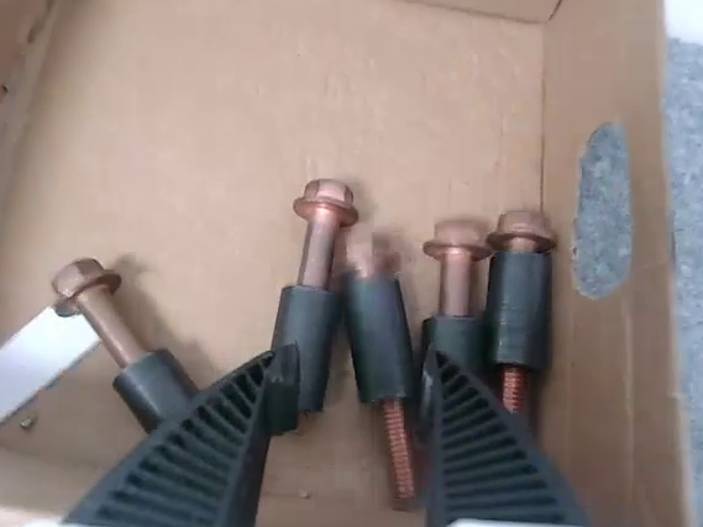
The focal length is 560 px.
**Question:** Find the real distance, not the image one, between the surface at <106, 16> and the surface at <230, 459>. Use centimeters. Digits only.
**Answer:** 17.9

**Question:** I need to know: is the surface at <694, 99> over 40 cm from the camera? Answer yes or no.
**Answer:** No.

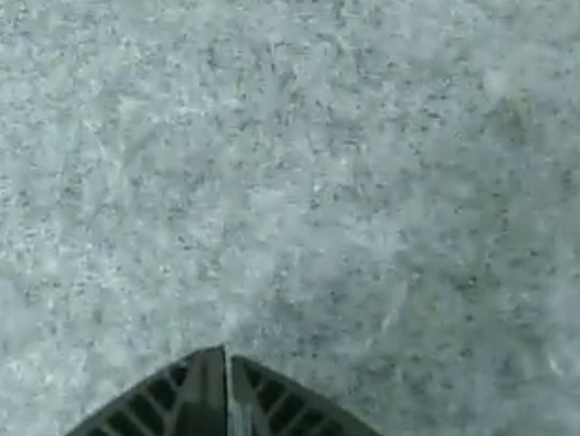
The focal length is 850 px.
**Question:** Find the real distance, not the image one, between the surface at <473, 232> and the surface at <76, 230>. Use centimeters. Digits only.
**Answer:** 8.7

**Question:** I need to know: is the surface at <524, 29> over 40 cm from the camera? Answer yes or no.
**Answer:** No.

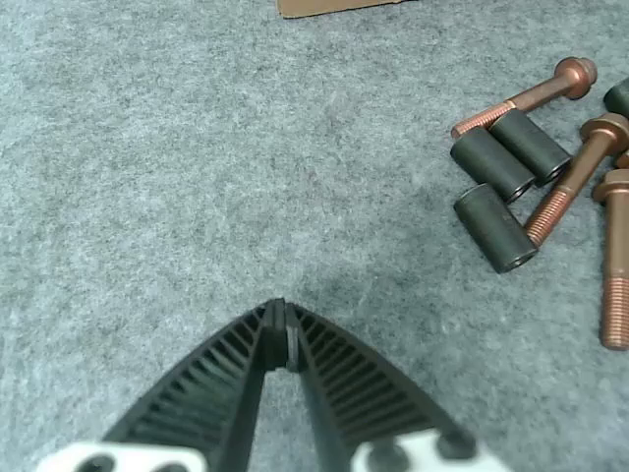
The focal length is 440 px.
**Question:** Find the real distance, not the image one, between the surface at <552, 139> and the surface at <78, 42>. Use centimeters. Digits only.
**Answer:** 25.2

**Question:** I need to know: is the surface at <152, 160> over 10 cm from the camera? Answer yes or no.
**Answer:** Yes.

